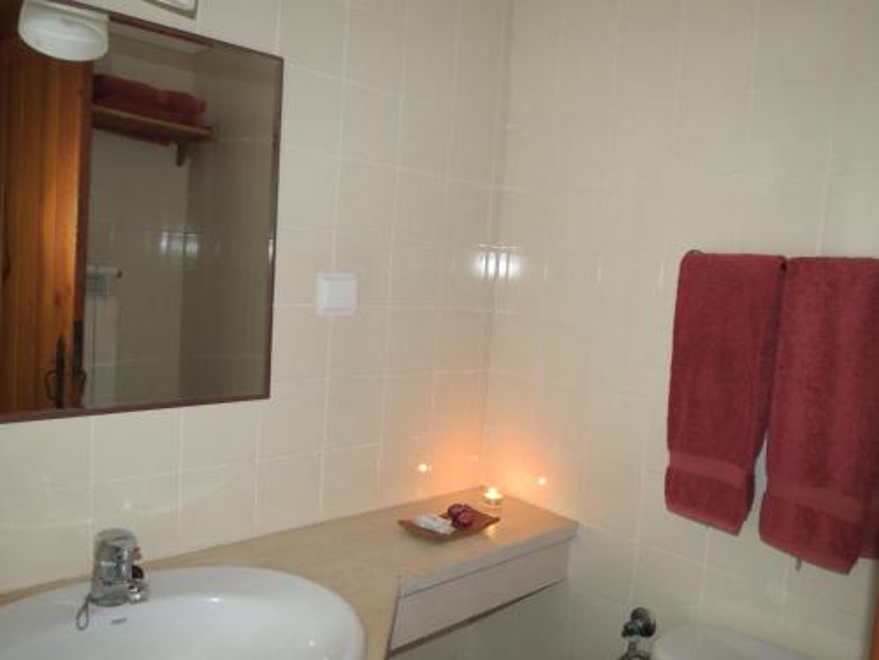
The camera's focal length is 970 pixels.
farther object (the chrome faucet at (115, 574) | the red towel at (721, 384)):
The red towel.
